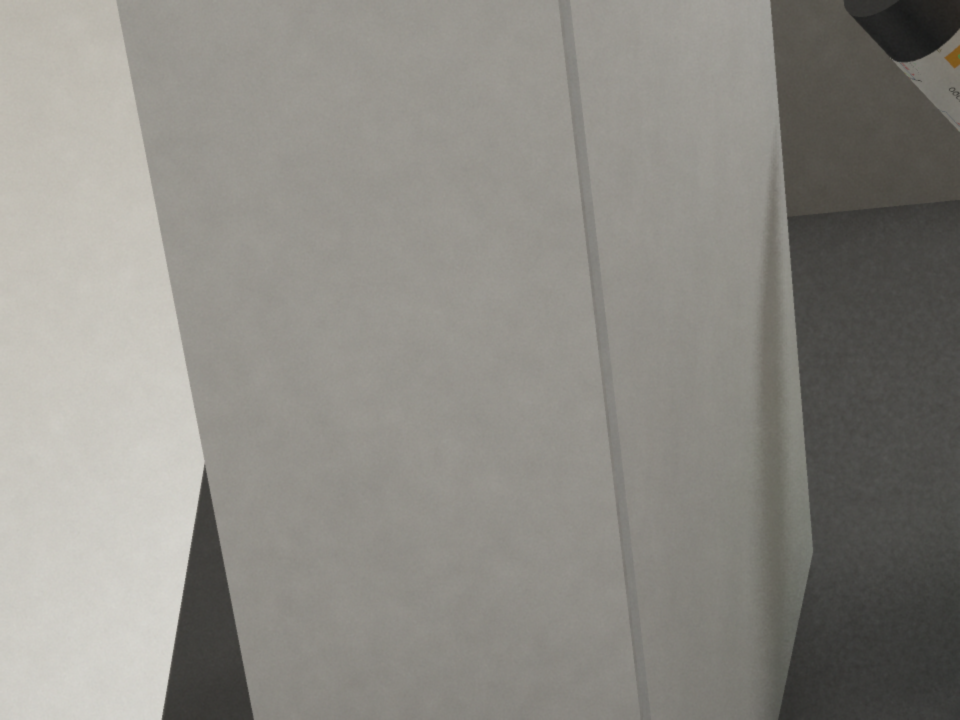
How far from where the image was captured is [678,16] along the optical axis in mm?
1448

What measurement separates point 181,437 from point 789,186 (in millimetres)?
1192

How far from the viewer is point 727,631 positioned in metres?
1.594

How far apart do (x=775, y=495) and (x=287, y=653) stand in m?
0.435

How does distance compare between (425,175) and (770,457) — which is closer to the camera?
(425,175)

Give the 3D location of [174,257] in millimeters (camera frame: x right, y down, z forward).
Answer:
(-128, -43, 1308)

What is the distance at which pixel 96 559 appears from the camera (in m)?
3.129

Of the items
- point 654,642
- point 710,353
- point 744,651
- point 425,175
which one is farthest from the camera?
point 744,651

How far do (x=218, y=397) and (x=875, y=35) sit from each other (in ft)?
1.805

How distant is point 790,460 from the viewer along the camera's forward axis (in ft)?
5.949

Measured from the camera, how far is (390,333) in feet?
4.283

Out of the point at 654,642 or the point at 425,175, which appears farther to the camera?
the point at 654,642

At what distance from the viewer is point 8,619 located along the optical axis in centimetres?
305.4

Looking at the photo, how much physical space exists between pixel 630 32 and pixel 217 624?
0.695m

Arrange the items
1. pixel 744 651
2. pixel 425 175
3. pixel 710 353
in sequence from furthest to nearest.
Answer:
pixel 744 651, pixel 710 353, pixel 425 175

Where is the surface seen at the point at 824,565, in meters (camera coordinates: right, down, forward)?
(0.209, 0.125, 1.896)

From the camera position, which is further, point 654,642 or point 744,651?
point 744,651

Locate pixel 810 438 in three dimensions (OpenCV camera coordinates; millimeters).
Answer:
(214, 51, 2022)

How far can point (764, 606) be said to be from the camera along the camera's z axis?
1717mm

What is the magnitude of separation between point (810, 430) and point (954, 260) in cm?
23.9

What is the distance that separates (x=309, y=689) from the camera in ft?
4.637

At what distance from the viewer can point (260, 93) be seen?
125.9 cm

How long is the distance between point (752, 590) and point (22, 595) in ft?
5.050
